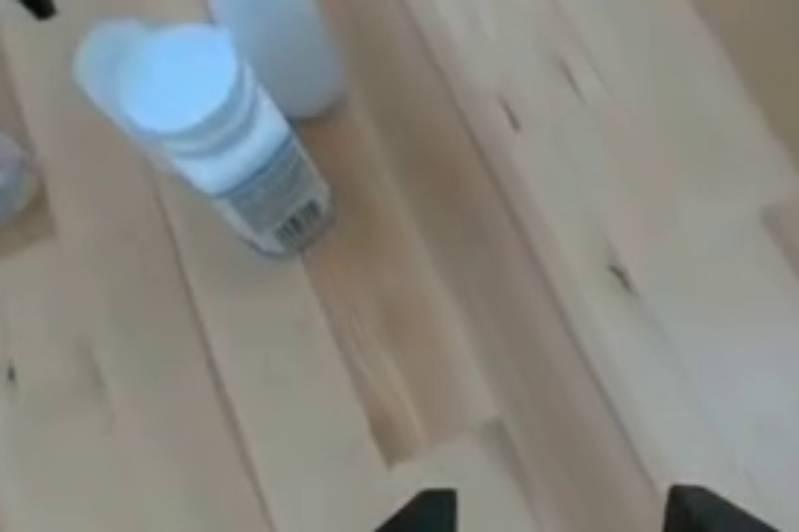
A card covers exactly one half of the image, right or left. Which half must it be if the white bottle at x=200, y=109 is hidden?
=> left
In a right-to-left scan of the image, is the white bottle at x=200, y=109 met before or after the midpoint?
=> after
